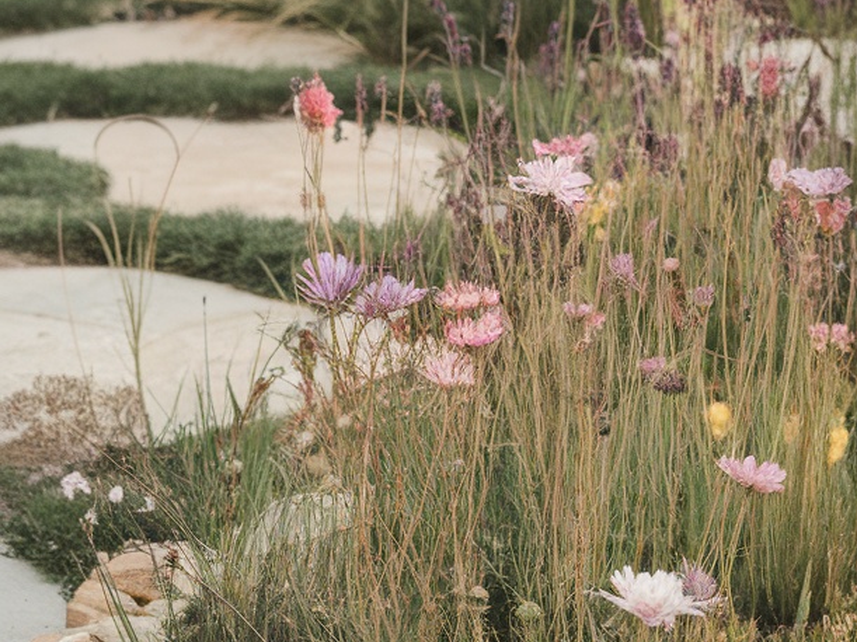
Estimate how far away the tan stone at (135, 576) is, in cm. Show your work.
Opposite edges: (125, 551), (147, 603)
Actual size ≈ 7.3 cm
Apparent size = √((147 - 125)² + (603 - 551)²) = 56 px
Focal length ≈ 2230 px
Depth = focal length · actual size / apparent size = 2230 · 7.3 / 56 = 290.7 cm
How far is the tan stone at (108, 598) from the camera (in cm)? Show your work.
Opposite edges: (66, 624), (141, 609)
Actual size ≈ 9.4 cm
Apparent size = √((141 - 66)² + (624 - 609)²) = 76 px
Depth = focal length · actual size / apparent size = 2230 · 9.4 / 76 = 275.8 cm
